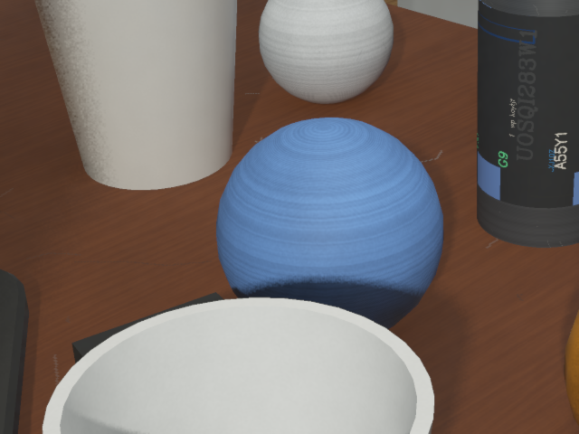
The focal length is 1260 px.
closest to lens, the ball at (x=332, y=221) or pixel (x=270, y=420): pixel (x=270, y=420)
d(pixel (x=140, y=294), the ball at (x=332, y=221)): 9.8 cm
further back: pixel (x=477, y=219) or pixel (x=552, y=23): pixel (x=477, y=219)
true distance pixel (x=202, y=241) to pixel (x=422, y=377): 22.0 cm
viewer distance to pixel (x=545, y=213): 41.2 cm
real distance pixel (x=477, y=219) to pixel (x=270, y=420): 19.7 cm
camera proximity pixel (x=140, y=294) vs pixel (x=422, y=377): pixel (x=422, y=377)
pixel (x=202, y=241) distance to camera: 43.7 cm
